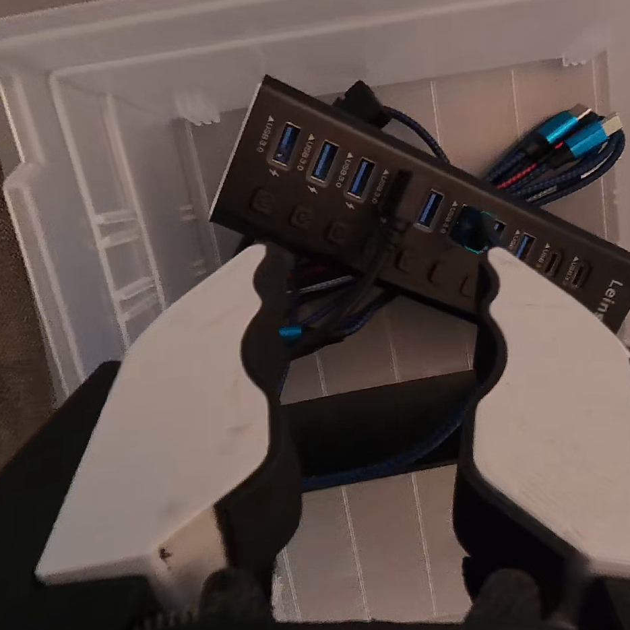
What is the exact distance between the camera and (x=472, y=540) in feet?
0.244

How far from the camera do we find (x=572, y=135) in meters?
0.202

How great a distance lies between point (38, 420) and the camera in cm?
109.3

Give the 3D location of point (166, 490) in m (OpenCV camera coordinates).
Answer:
(-0.018, 0.022, 0.074)

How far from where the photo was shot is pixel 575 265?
200mm

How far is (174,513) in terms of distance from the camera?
7.1cm

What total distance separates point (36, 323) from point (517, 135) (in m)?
1.009

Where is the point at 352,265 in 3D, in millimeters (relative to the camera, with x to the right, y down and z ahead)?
(15, -18, 192)

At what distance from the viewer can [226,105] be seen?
0.219 meters

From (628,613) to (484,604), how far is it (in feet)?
0.049

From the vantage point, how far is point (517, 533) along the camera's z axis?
66mm

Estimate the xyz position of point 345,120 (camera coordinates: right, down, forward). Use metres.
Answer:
(0.011, -0.065, 0.176)

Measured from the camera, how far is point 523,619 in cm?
5.6

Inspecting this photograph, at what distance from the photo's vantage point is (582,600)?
61 millimetres
